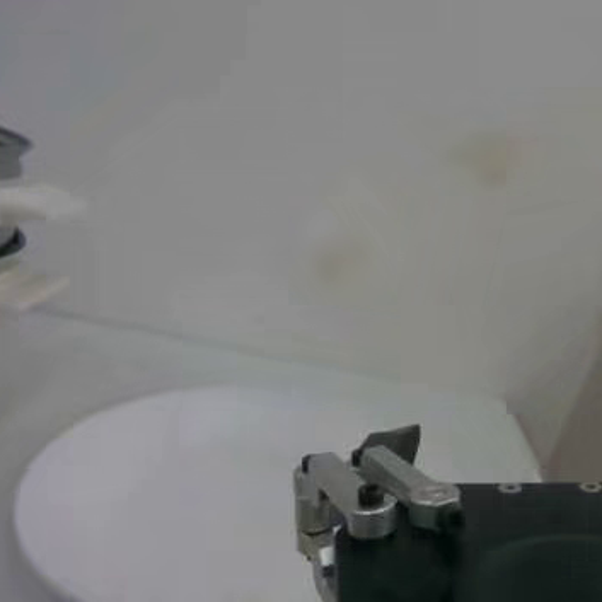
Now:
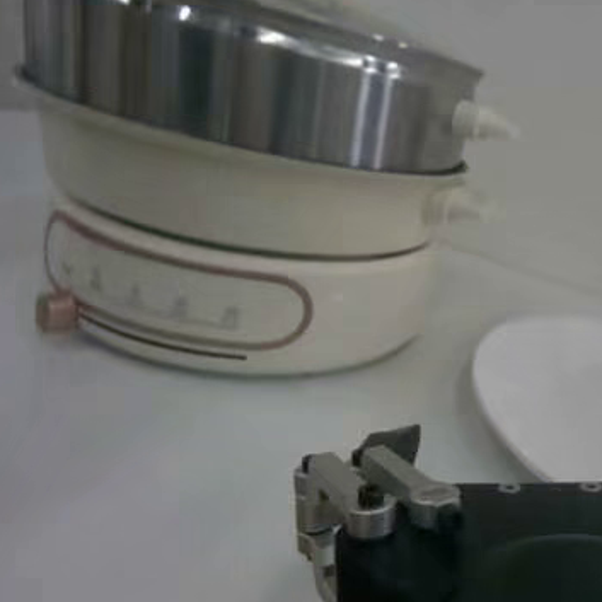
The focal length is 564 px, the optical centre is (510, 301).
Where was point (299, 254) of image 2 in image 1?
out of view
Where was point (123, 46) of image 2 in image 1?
out of view
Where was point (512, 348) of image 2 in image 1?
[107, 439]
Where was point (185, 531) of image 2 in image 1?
out of view
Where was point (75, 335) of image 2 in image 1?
out of view
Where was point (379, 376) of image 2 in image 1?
out of view
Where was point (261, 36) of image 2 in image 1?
out of view
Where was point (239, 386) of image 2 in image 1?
out of view
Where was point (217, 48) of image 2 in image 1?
out of view
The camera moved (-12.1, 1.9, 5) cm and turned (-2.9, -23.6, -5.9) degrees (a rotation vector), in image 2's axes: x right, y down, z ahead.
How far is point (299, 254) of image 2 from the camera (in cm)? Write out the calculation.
Same point in image 1: out of view, so can't triangulate
Estimated depth ≈ 34.0 cm
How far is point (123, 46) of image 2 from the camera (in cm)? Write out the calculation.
Same point in image 1: out of view, so can't triangulate
Estimated depth ≈ 27.0 cm
